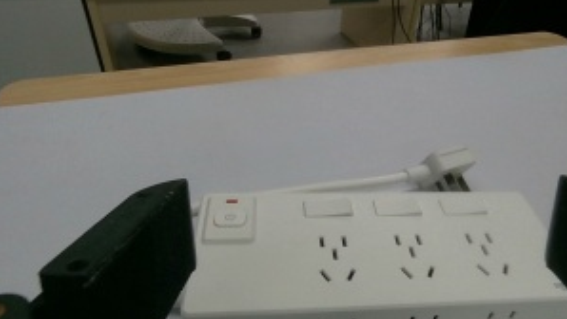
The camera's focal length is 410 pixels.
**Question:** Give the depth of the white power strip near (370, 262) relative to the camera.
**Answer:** around 22.0 cm

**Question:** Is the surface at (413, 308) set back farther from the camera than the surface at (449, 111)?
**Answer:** no

